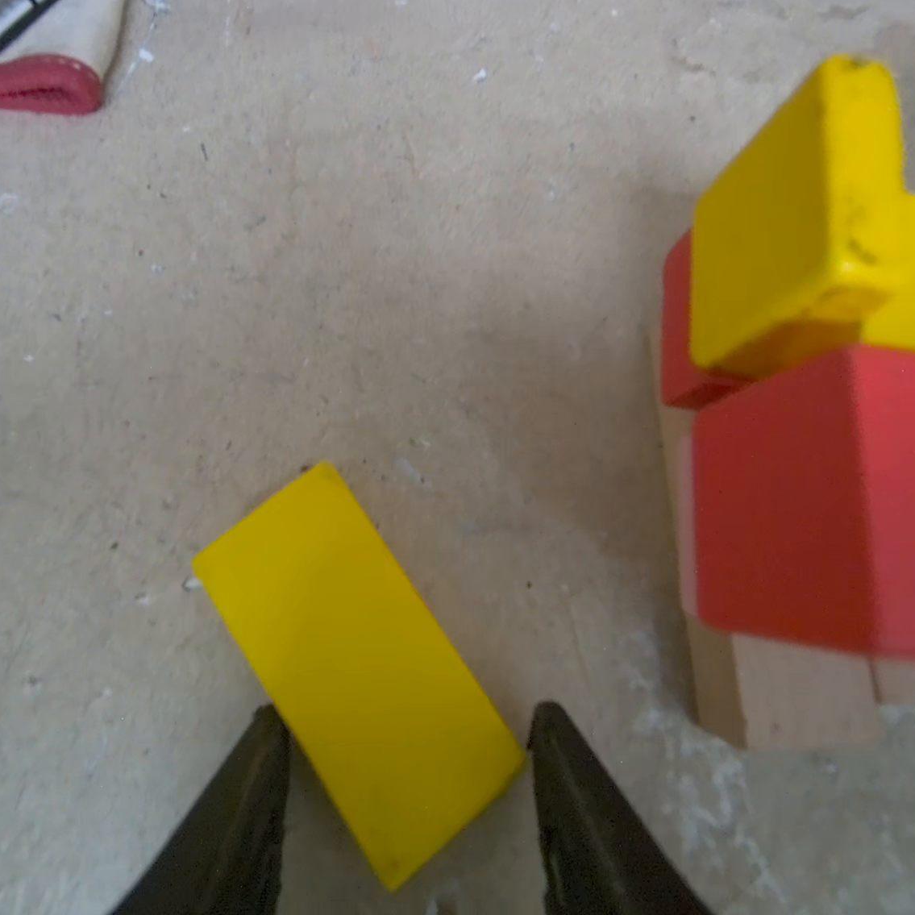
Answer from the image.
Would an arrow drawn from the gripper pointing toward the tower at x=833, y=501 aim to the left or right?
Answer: right
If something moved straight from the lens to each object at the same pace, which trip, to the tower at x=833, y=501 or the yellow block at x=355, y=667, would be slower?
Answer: the yellow block
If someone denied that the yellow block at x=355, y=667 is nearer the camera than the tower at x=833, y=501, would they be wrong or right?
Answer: right
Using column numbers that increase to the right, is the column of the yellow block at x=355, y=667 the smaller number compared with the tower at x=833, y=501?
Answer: yes
